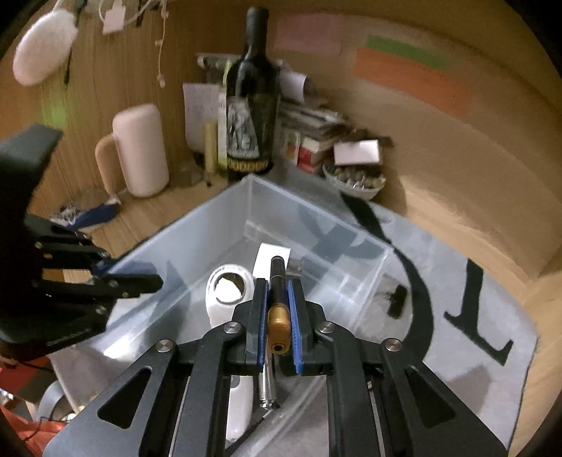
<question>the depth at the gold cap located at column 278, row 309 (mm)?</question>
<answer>100 mm</answer>
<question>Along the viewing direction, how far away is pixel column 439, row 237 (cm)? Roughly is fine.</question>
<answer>33 cm</answer>
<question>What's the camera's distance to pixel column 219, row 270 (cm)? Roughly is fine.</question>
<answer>19 cm</answer>
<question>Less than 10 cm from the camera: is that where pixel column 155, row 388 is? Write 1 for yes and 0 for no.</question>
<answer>1</answer>
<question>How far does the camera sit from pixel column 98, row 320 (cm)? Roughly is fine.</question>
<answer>9 cm</answer>
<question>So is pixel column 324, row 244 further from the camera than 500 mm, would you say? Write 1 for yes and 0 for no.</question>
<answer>0</answer>
